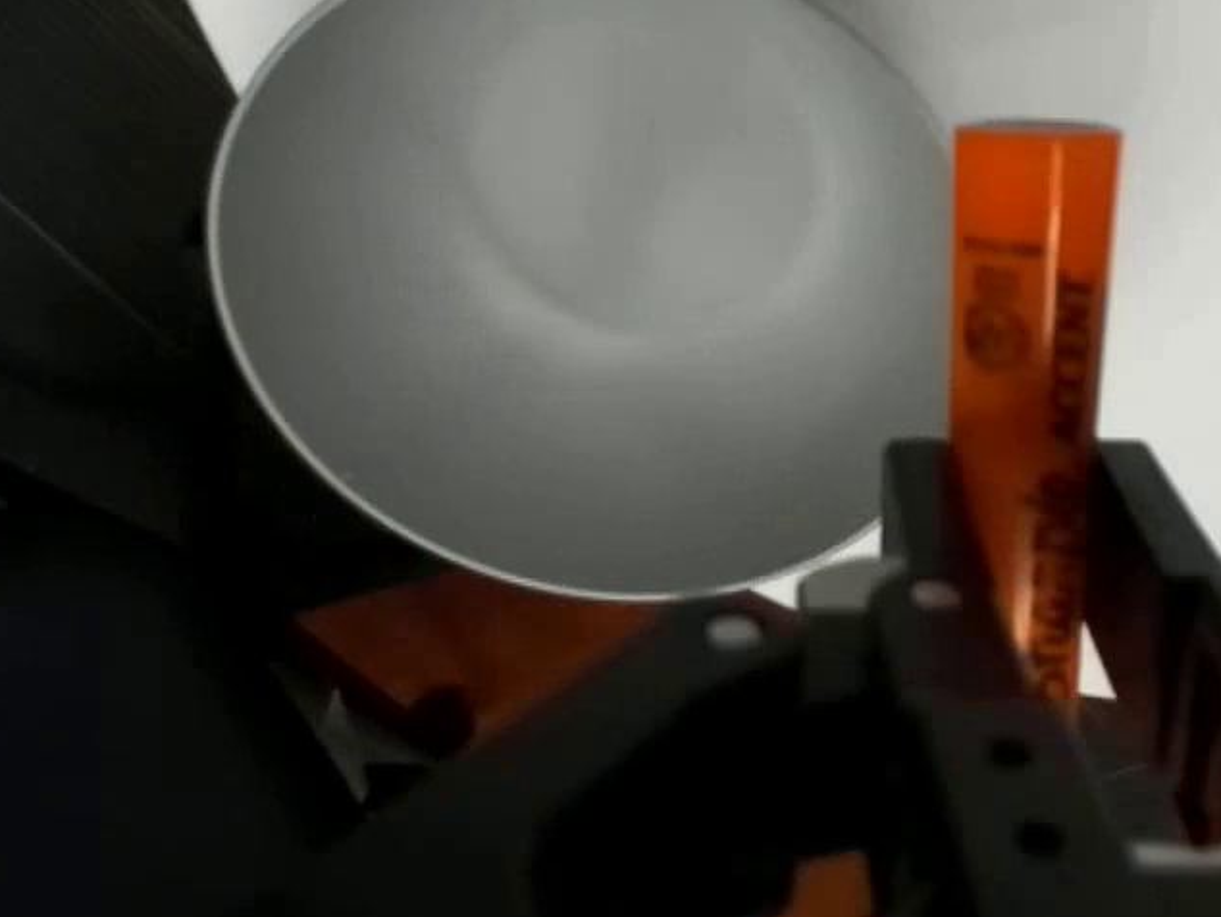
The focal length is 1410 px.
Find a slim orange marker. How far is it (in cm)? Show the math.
Position in the image: (1039, 318)
Edge pixels: (949, 413), (1094, 415)
Apparent span = sqrt((1094 - 949)^2 + (415 - 413)^2) = 145 px
Real span: about 1.6 cm
Distance from the camera = focal length * real span / apparent span = 1410 * 1.6 / 145 = 15.6 cm
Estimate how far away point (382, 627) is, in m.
1.484
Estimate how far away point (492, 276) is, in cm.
36.6
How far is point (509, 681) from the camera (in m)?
1.518
